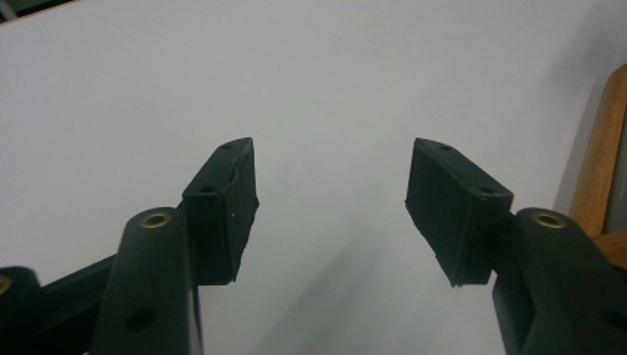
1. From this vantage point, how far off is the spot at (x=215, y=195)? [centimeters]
7.6 cm
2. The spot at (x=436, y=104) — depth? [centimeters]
22.2 cm
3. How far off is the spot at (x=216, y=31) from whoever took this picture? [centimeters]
29.1 cm
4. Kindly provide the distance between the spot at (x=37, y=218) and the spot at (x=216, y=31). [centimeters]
20.5 cm
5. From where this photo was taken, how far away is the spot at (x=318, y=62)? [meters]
0.255 m
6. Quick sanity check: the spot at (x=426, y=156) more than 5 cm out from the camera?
yes
